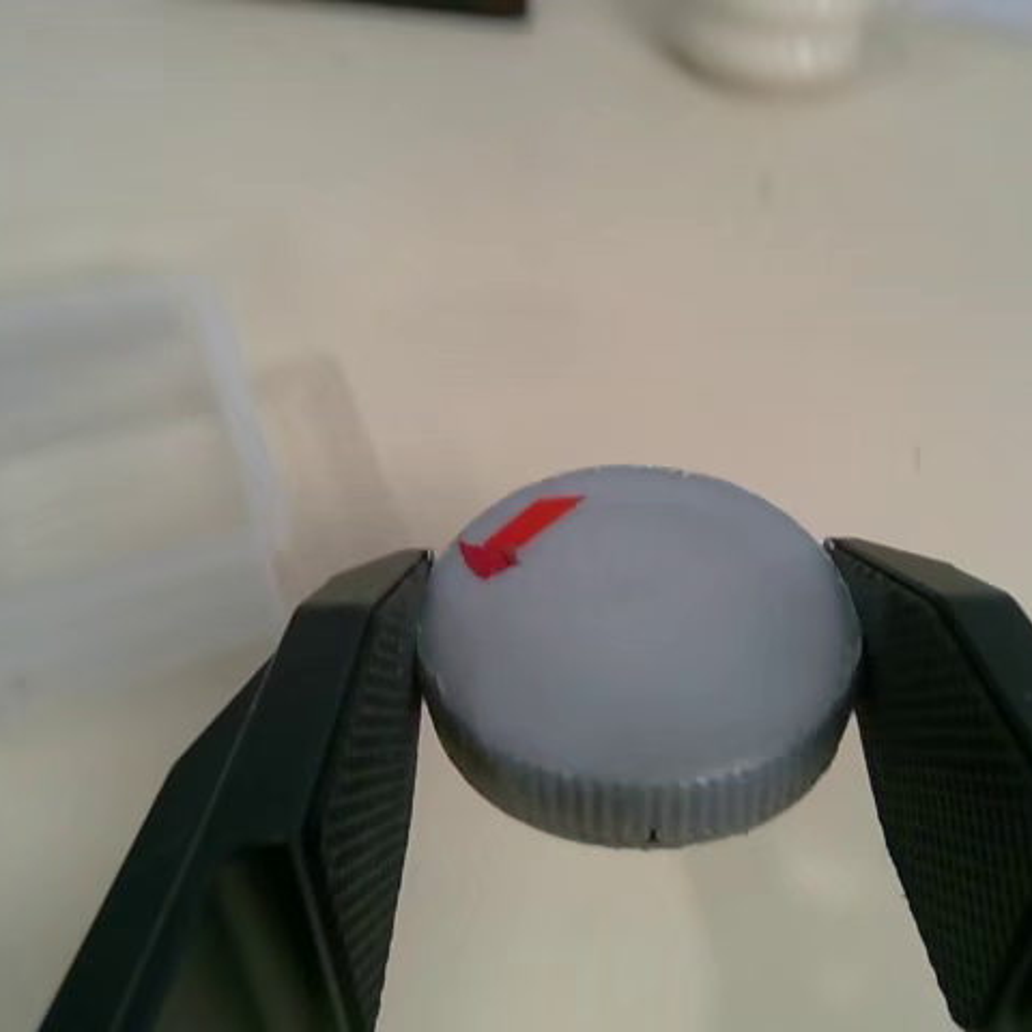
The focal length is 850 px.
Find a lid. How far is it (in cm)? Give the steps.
Position in the image: (637, 643)
Edges: (420, 623), (855, 692)
Size in pixels = √((855 - 420)² + (692 - 623)²) = 440 px
Actual size ≈ 4.7 cm
Distance from the camera = focal length × actual size / size in pixels = 850 × 4.7 / 440 = 9.1 cm
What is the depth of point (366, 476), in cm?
24.2
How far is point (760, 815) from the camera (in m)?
0.08
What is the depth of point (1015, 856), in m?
0.06
